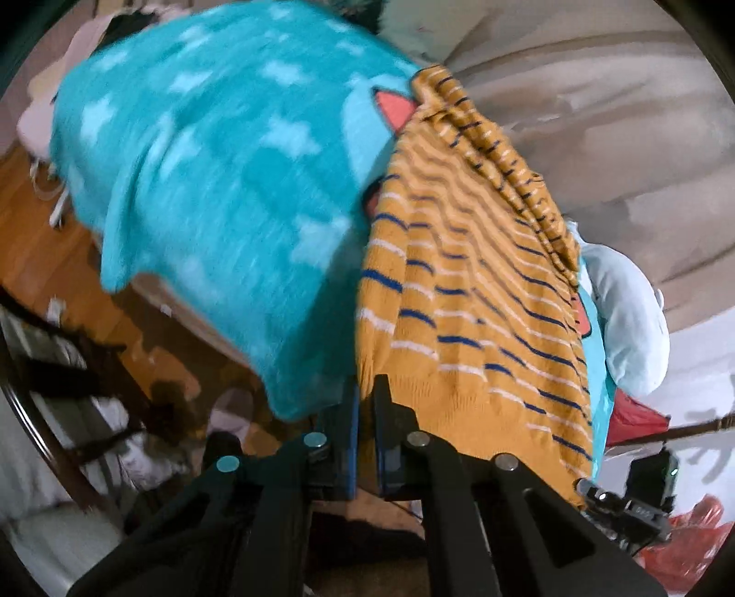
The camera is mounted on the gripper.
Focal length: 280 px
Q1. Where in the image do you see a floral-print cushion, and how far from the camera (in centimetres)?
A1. I'd need a view that shows the floral-print cushion, and this one doesn't.

Q2. Point (566, 270) and point (455, 472): which one is nearer to the camera?
A2. Point (455, 472).

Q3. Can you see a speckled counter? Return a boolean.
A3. False

Q4. What distance is the teal star blanket @ (206, 183) from the camera at in centimetres?
A4. Roughly 16.1 centimetres.

